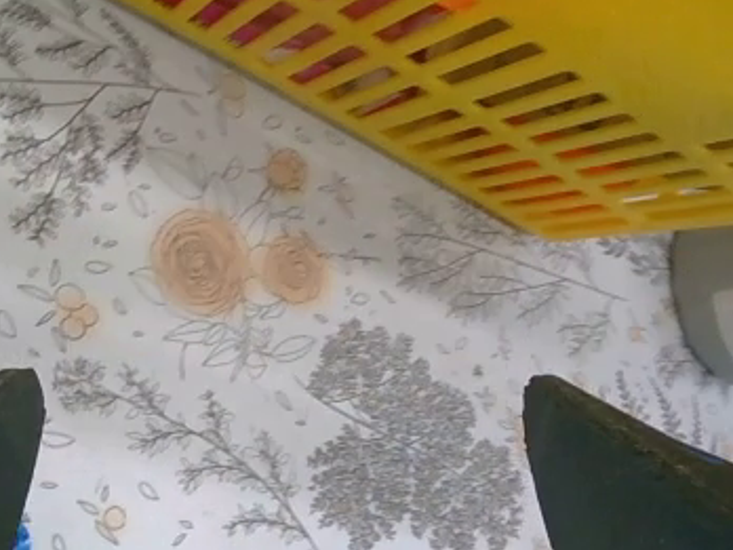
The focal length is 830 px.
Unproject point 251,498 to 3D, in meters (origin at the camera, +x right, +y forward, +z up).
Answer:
(-0.041, 0.289, -0.079)

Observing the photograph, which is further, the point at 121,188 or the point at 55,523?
the point at 121,188

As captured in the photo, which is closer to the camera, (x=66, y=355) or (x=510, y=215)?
(x=66, y=355)

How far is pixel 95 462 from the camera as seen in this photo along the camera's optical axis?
255 mm

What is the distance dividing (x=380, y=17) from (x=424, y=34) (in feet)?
0.050

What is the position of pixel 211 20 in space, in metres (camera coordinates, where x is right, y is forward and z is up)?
(-0.053, 0.282, 0.088)

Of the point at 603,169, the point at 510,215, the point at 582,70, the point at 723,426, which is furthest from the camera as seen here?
the point at 723,426

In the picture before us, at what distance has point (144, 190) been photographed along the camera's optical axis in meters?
0.284

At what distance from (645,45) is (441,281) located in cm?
15.1

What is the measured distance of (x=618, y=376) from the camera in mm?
446

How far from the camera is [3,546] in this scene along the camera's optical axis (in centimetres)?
12.8

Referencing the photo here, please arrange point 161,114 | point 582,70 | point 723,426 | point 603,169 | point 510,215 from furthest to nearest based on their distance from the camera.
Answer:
point 723,426
point 510,215
point 603,169
point 161,114
point 582,70

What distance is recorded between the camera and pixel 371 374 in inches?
13.22

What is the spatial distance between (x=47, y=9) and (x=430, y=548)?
252mm

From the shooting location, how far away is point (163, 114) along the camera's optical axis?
0.294m

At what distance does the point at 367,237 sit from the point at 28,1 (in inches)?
6.22

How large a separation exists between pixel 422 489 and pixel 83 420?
0.149m

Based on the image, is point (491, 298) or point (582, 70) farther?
point (491, 298)

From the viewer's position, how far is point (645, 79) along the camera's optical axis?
26.2 cm

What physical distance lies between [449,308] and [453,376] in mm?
30

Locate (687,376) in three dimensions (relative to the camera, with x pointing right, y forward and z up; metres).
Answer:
(0.183, 0.489, -0.058)

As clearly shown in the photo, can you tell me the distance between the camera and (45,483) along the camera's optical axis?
24.3cm

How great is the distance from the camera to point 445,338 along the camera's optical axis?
367 mm
